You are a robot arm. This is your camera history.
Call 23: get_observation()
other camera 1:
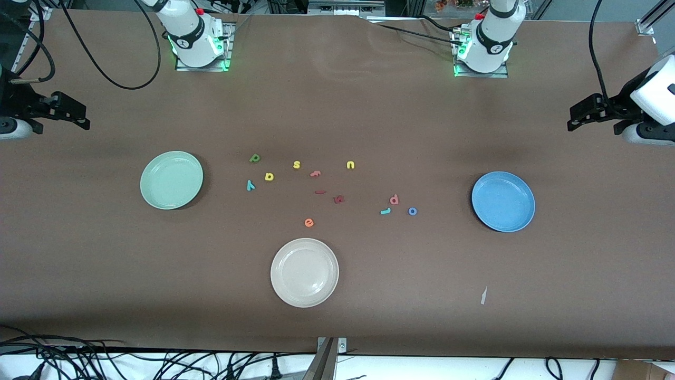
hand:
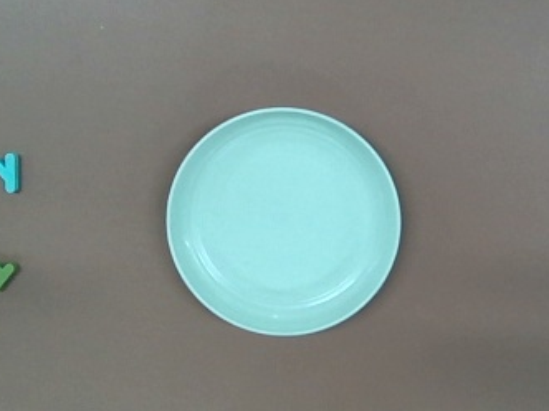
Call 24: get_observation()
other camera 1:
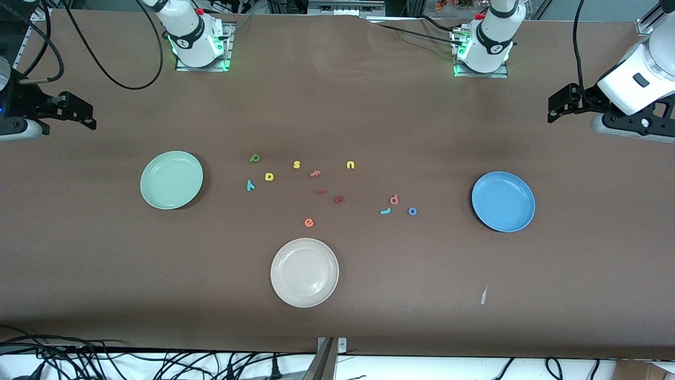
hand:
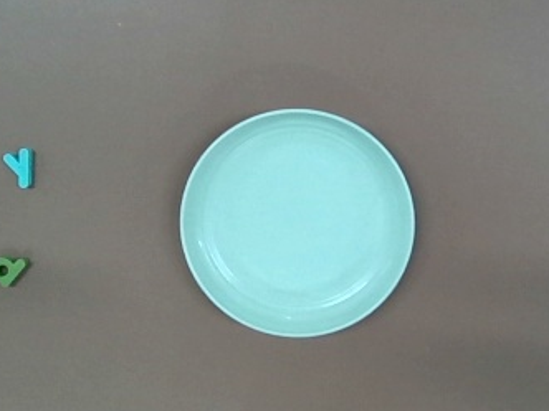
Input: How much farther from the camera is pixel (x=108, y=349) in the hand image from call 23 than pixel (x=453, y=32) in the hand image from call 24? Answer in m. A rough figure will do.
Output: 0.08 metres
